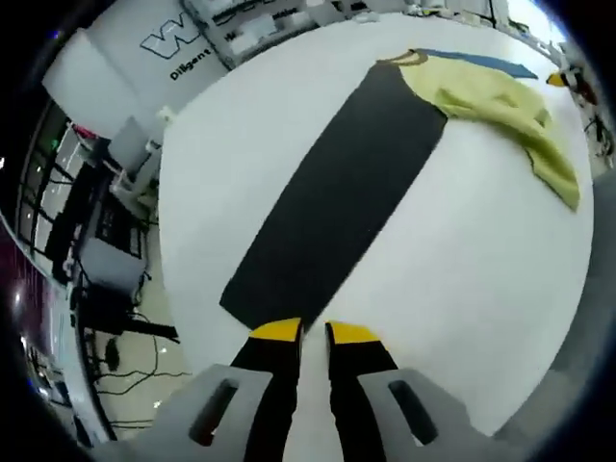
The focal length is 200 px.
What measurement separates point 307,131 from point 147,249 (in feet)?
7.440

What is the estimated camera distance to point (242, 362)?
66 mm

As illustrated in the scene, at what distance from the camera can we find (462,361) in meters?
0.099

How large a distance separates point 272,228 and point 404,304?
141mm

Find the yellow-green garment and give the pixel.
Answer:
(500, 106)

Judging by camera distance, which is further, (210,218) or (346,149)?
(210,218)

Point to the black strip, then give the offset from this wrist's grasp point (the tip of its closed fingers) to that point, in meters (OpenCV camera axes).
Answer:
[337, 202], offset (0.026, -0.077, 0.067)

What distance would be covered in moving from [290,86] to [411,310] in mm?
435

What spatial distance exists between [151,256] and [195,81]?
6.540ft

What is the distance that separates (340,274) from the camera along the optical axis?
0.528ft

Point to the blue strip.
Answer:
[476,60]

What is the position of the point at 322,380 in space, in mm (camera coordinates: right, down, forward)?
(9, 118, 130)

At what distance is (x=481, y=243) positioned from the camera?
13.0 centimetres

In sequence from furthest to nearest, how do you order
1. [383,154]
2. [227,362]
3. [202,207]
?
[202,207] > [383,154] > [227,362]

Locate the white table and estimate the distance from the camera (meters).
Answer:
[462,250], 0.135 meters

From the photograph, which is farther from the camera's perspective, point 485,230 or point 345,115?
point 345,115

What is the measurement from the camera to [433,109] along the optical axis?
0.198m

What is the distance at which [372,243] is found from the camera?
0.541ft

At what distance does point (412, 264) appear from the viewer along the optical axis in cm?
14.7

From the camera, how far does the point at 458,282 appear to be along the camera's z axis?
0.417 feet

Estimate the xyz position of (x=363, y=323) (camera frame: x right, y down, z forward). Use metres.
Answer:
(0.039, 0.071, 0.141)
